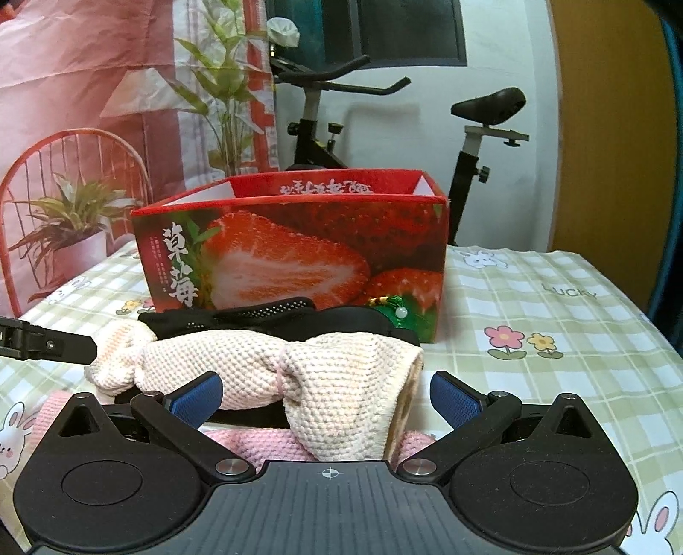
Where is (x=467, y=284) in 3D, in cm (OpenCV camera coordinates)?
(17.5, -1.6, 37.0)

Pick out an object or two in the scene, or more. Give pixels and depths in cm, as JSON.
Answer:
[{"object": "exercise bike", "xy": [470, 128], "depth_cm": 79.1}, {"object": "cream knit bow headband", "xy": [299, 376], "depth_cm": 15.8}, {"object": "strawberry box", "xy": [299, 252], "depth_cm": 25.8}]

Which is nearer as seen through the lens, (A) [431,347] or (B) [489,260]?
(A) [431,347]

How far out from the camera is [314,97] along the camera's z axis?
98.7cm

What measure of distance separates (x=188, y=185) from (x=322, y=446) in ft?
2.712

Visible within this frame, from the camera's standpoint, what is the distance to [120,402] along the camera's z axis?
0.204 m

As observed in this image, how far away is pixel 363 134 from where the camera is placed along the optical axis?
4.063 feet

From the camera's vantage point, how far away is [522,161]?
3.165 ft

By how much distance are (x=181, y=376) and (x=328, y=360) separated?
97mm

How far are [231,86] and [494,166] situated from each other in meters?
0.980

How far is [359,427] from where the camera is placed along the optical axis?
0.463 ft

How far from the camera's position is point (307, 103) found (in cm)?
101.0

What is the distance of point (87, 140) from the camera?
1.598ft

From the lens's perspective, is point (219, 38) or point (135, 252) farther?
point (219, 38)

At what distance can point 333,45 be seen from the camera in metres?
1.241

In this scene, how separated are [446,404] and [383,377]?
48mm

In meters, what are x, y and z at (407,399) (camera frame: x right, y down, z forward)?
(0.042, 0.053, 0.157)

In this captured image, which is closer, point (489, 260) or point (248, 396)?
point (248, 396)
